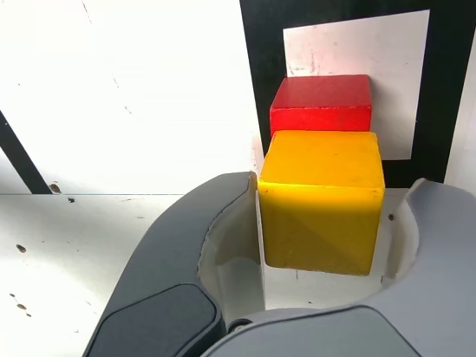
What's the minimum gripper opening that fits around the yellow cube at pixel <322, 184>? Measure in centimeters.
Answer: 3.8 cm, roughly.
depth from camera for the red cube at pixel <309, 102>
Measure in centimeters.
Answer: 13.7 cm, roughly.
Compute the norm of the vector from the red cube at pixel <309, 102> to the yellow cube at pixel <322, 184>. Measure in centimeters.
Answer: I'd say 4.8 cm.
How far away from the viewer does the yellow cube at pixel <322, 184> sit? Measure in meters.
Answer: Depth: 0.105 m.
